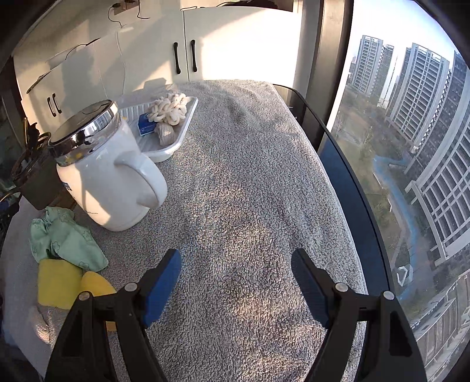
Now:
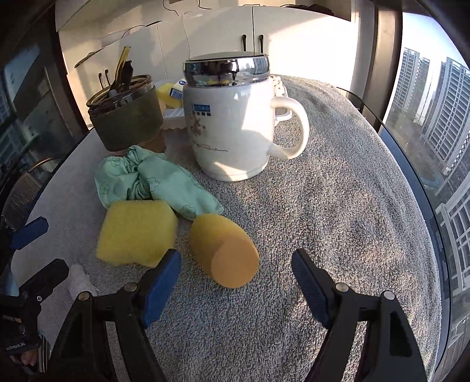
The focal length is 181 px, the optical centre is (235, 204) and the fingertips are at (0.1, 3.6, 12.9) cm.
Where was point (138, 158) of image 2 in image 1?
[50, 219]
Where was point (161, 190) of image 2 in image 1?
[62, 251]
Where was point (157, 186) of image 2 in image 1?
[58, 249]
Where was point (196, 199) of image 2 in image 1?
[88, 255]
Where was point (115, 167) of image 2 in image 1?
[38, 229]
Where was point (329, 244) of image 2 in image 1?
[193, 297]
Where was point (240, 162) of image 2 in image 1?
[112, 218]
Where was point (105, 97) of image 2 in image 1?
[19, 170]
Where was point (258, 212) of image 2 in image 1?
[133, 263]
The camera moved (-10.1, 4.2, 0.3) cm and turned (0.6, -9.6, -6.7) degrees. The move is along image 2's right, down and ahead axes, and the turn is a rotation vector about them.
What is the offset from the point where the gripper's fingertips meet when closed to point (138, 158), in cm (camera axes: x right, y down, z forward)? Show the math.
Match in image 1: (50, 219)
Lens distortion: large, but it has little effect on this depth
Corrected for the turn = (50, 219) rotated by (-0.6, 9.6, 6.7) degrees = (103, 202)
Shift in y = 202 − 158 = 44 px
Pixels from centre = 202 − 204 = -2 px
Depth = (focal length × move down − pixels from centre × move ahead) ÷ shift = (181 × 4.2 − (-2) × 0.3) ÷ 44 = (760.2 − (-0.6)) ÷ 44 = 760.8 ÷ 44 = 17.3 cm
Right of the camera ≈ -10.7 cm
Down from the camera ≈ -5.0 cm
Offset = (right, down, depth) − fingertips = (-10.7, -5.0, 17.3) − (0.1, 3.6, 12.9) = (-10.8, -8.6, 4.4) cm
Would closing now pinch that exact spot? no
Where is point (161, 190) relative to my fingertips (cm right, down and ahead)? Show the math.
Match in image 1: (62, 251)
Lens distortion: too large to triangulate
Depth by eye ≈ 14.0 cm
Right of the camera ≈ -6.1 cm
Down from the camera ≈ -1.1 cm
Offset = (right, down, depth) − fingertips = (-6.1, -1.1, 14.0) − (0.1, 3.6, 12.9) = (-6.2, -4.7, 1.1) cm
Would closing now pinch that exact spot? no
